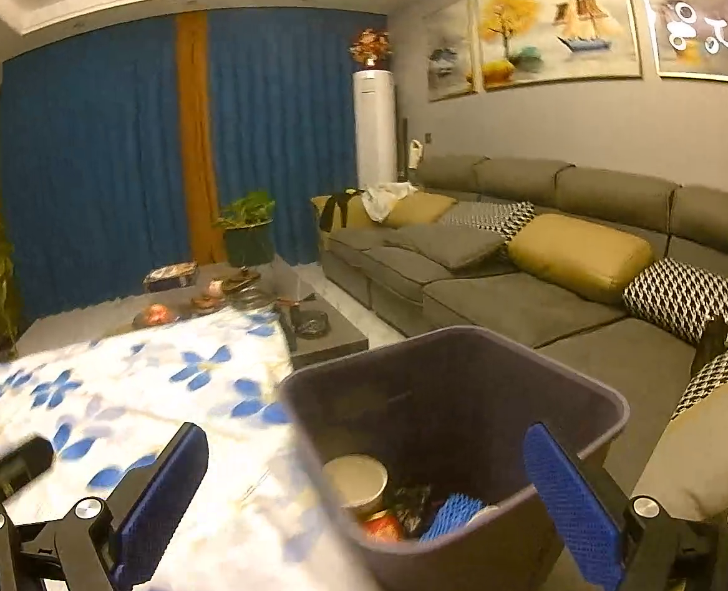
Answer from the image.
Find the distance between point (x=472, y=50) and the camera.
It's 227.6 cm away.
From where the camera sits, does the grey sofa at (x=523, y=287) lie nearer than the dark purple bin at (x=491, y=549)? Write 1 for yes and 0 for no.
0
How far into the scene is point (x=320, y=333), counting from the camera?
Looks like 111.4 cm.
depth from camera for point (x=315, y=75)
Somewhere near 305.3 cm.
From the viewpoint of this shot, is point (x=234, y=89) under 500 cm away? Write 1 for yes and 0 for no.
1
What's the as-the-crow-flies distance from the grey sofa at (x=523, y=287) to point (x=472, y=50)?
Close to 190.1 cm.
